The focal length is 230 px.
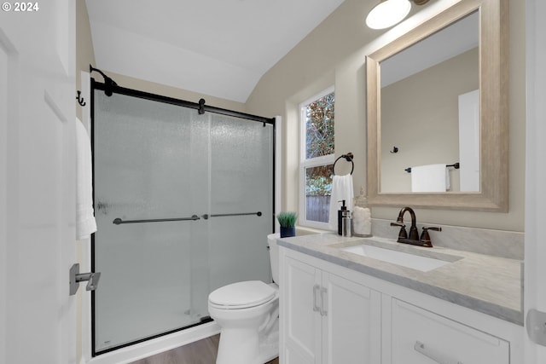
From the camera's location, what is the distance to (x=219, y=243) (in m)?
2.15

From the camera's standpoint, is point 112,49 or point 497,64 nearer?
point 497,64

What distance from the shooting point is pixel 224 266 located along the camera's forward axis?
2.16m

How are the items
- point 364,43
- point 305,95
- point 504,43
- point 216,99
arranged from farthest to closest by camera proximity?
1. point 216,99
2. point 305,95
3. point 364,43
4. point 504,43

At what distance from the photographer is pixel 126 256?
1729mm

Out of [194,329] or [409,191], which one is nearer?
[409,191]

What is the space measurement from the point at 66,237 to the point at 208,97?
256cm

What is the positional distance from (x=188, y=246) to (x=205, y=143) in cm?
90

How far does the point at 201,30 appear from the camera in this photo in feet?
6.70

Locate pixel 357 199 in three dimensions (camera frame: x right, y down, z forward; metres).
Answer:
(0.56, 0.12, 1.54)

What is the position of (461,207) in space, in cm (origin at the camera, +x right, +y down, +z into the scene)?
(88, 12, 110)

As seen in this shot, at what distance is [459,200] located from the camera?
1.11 meters

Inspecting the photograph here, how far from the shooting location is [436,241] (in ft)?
3.83

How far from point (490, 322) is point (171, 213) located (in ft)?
6.24

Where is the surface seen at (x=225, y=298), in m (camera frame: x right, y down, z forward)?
(-0.31, 0.76, 1.53)

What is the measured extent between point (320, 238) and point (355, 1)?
1.61 meters

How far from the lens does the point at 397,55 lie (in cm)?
138

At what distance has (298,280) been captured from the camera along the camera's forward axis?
1.23 metres

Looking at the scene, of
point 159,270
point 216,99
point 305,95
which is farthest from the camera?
point 216,99

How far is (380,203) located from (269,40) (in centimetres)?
175

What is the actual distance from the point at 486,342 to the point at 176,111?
7.05 feet

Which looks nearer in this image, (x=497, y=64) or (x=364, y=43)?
(x=497, y=64)

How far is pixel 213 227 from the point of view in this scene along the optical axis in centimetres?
211
